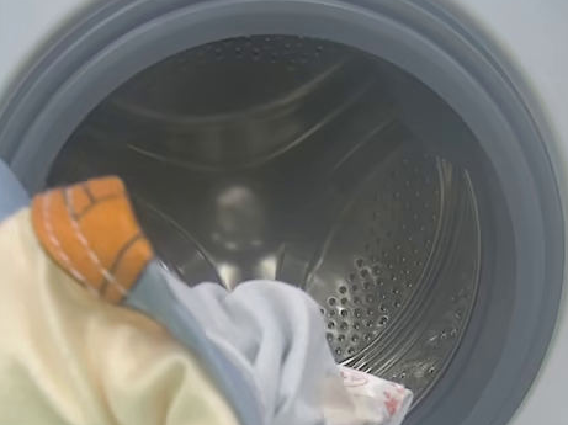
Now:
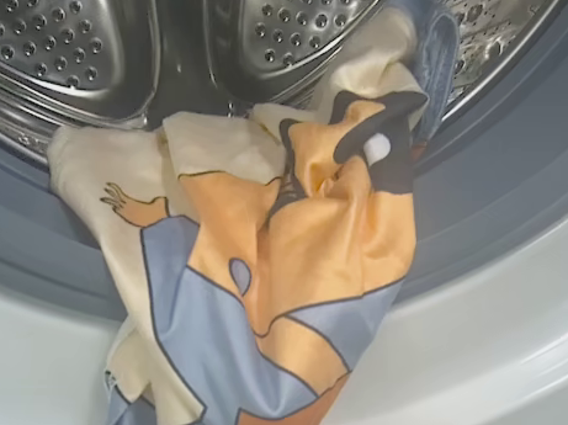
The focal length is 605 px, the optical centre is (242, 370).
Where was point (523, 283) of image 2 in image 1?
out of view
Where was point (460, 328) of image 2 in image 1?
out of view
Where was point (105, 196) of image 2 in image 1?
out of view
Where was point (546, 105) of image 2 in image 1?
[436, 422]
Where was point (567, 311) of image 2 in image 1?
out of view
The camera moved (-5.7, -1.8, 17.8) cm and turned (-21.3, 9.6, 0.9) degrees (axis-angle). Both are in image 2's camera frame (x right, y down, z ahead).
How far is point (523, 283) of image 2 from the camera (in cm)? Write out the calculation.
In image 1: out of view, so can't triangulate
Depth by eye ≈ 25.4 cm
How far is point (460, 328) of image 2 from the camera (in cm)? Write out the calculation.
In image 1: out of view, so can't triangulate
Depth by eye ≈ 26.5 cm
